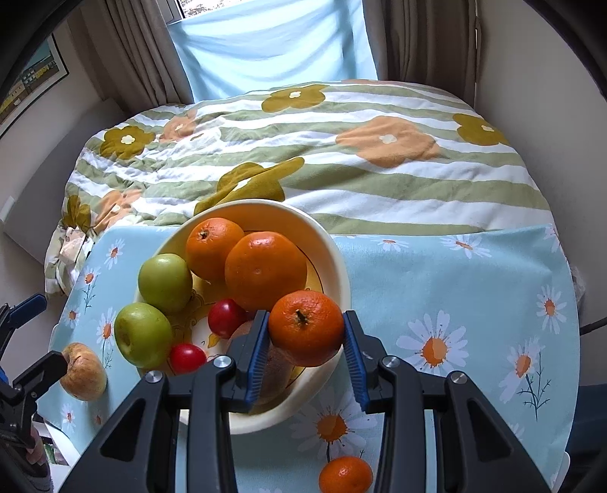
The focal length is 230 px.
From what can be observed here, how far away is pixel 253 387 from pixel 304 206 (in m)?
0.437

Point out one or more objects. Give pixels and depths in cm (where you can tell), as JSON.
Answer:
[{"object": "small mandarin", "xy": [345, 475]}, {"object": "wrinkled red-yellow apple", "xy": [84, 371]}, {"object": "cream bowl", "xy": [338, 262], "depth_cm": 16.3}]

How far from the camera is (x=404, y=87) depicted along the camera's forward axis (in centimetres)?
70.8

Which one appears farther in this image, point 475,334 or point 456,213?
point 456,213

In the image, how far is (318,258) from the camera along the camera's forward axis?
18.6 centimetres

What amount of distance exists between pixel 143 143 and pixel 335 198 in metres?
1.023

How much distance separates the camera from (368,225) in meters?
0.443

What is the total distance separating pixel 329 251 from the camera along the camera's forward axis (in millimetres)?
170

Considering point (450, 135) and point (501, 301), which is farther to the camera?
point (450, 135)

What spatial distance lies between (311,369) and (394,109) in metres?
0.831

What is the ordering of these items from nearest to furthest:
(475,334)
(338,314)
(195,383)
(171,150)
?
1. (195,383)
2. (338,314)
3. (475,334)
4. (171,150)

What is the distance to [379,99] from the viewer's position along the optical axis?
0.675m

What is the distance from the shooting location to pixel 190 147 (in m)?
0.743

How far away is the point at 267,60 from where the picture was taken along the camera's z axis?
0.944 metres

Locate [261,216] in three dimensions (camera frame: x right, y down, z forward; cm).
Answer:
(-3.9, -4.0, 21.1)

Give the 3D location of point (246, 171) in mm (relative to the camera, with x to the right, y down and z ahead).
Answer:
(-157, -236, 586)

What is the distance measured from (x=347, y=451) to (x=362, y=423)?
0.085 ft

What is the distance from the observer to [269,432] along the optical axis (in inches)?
5.54
